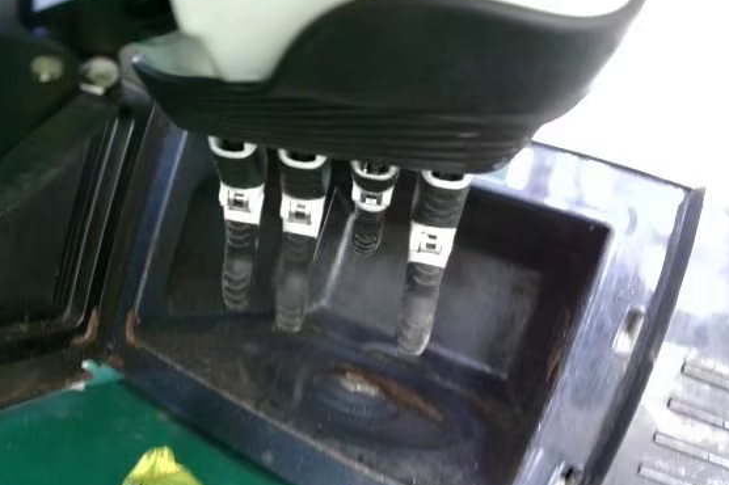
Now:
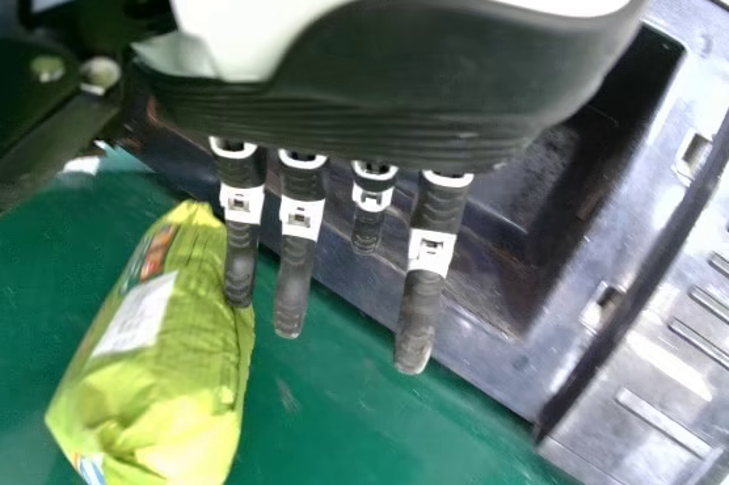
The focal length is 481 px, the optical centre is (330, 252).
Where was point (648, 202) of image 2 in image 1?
[593, 385]
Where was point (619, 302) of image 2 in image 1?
[579, 479]
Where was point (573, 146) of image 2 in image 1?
[537, 288]
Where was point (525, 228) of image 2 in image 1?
[503, 372]
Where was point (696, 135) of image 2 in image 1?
[632, 309]
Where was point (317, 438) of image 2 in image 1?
out of view
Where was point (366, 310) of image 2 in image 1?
out of view
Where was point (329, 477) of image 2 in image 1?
out of view
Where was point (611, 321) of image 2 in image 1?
out of view
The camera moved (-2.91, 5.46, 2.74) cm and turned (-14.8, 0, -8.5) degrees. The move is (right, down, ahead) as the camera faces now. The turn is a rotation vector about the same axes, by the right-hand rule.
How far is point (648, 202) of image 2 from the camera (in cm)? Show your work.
Same point in image 1: (593, 385)
Lens distortion: too large to triangulate
Depth ≈ 20.5 cm
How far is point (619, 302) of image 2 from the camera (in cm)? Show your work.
Same point in image 1: (579, 479)
Lens distortion: too large to triangulate
Depth ≈ 21.6 cm
